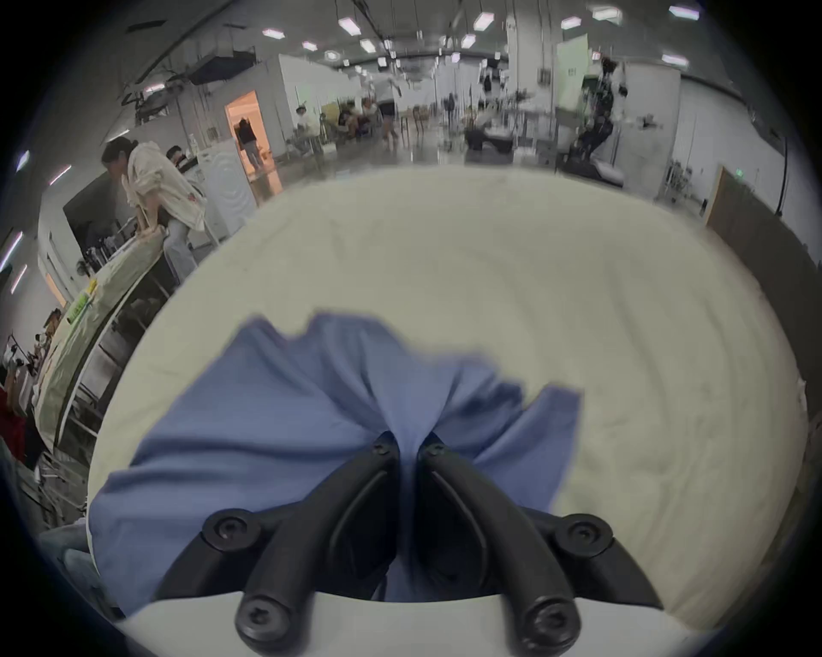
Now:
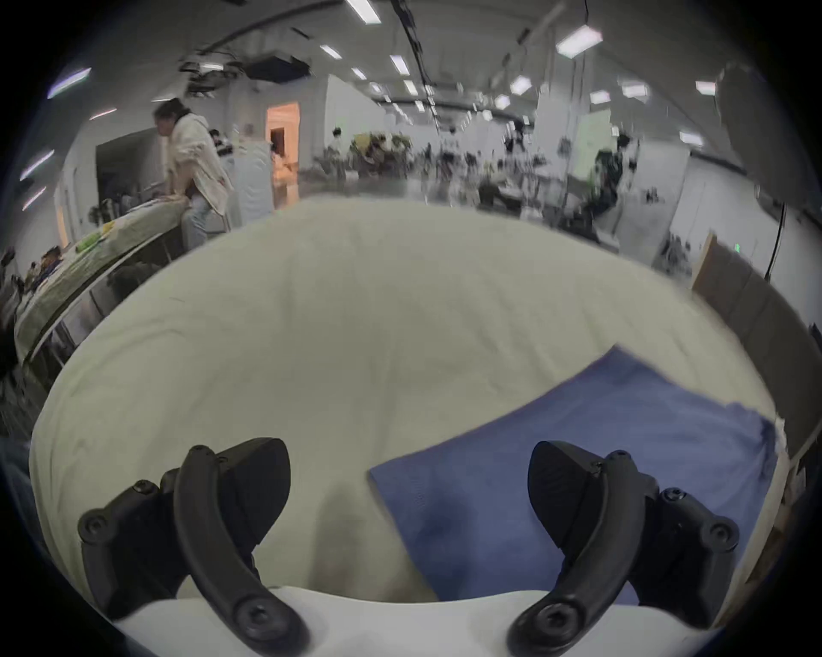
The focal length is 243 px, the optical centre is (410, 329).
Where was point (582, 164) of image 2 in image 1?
[567, 93]
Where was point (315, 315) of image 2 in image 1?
hidden
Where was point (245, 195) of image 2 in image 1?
[225, 199]
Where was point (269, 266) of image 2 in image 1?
[253, 302]
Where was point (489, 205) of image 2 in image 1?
[478, 150]
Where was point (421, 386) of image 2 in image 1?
hidden
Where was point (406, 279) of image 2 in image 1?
[401, 288]
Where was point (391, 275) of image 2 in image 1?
[385, 286]
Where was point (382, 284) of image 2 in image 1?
[375, 303]
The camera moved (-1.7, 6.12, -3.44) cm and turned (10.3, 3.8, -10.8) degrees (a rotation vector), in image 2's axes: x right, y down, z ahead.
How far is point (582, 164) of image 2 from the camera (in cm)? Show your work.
Same point in image 1: (567, 93)
Lens distortion: too large to triangulate
Depth by eye ≈ 284.7 cm
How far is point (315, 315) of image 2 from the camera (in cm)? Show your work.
Same point in image 1: hidden, so can't triangulate
Depth by eye ≈ 22.0 cm
